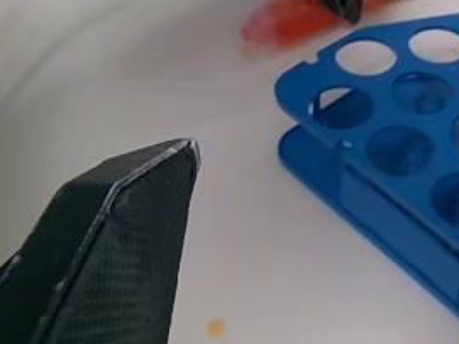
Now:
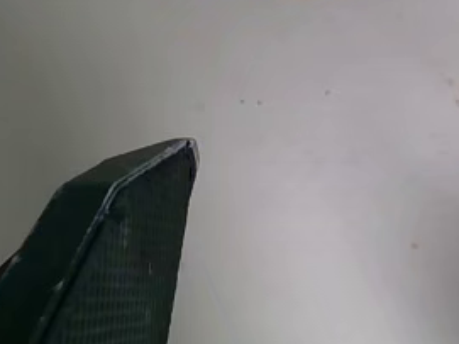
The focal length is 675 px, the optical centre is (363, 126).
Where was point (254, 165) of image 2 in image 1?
out of view
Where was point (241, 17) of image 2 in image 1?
out of view
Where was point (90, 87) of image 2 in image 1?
out of view
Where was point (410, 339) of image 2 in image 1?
out of view
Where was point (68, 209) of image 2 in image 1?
on the gripper
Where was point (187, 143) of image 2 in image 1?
on the gripper
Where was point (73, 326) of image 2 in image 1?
on the gripper
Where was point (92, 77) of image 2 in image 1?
out of view
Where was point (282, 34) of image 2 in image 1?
out of view
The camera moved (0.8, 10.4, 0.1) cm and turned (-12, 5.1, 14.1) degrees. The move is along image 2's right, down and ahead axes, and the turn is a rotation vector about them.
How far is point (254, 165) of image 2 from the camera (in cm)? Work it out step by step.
In image 1: out of view, so can't triangulate
Depth ≈ 23.2 cm
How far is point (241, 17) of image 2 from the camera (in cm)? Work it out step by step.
In image 1: out of view, so can't triangulate
Depth ≈ 26.4 cm
